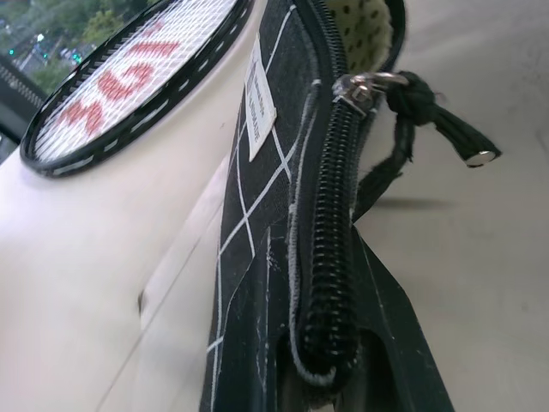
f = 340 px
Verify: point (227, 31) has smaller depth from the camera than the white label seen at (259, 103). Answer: no
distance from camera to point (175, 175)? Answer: about 22.6 centimeters
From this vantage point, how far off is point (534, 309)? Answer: about 9.9 centimeters
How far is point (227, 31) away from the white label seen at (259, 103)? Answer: about 21.2 centimeters
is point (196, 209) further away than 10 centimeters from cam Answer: yes
